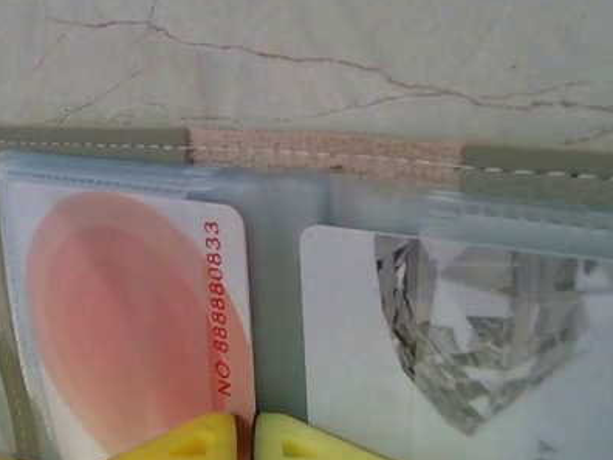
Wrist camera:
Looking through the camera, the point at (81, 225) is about 0.101 metres away.
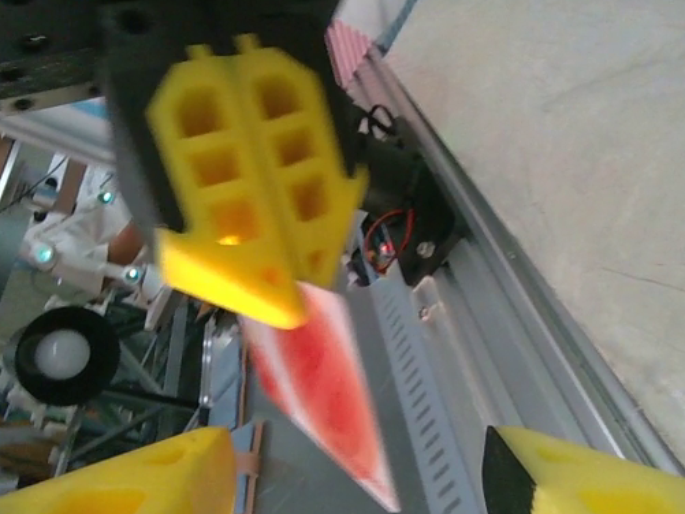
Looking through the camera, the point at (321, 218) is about 0.126 metres away.
